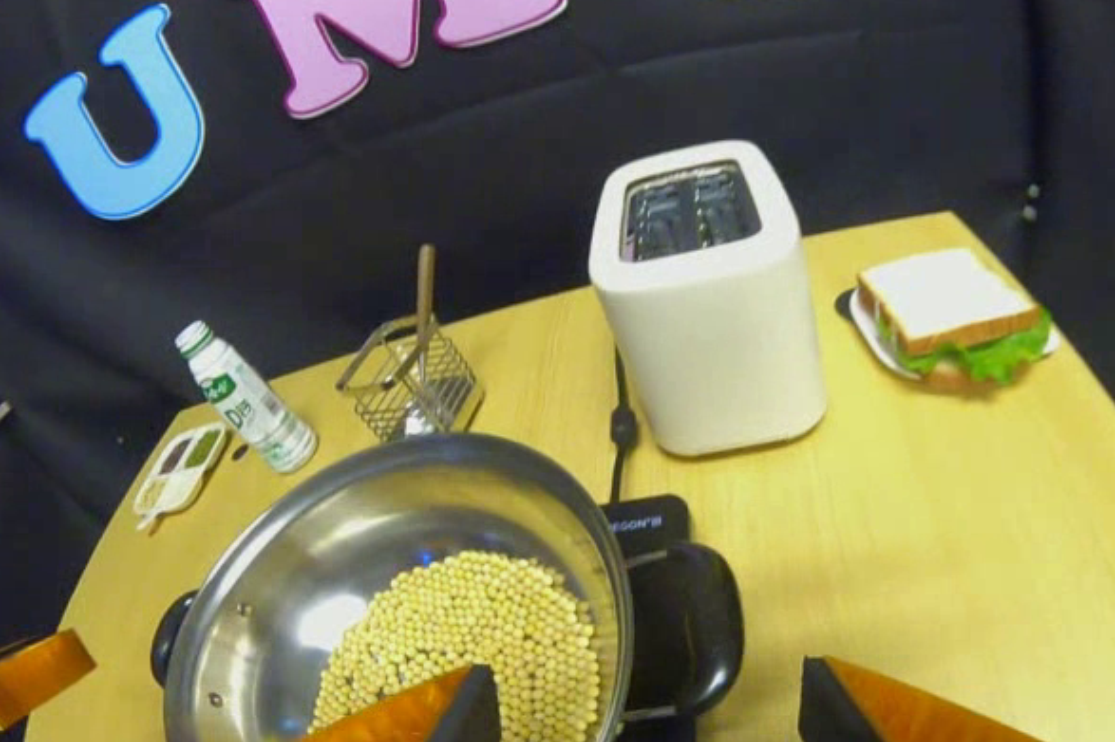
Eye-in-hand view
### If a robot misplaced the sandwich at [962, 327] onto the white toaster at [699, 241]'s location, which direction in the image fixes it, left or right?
right

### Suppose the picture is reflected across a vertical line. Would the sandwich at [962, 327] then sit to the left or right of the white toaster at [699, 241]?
left

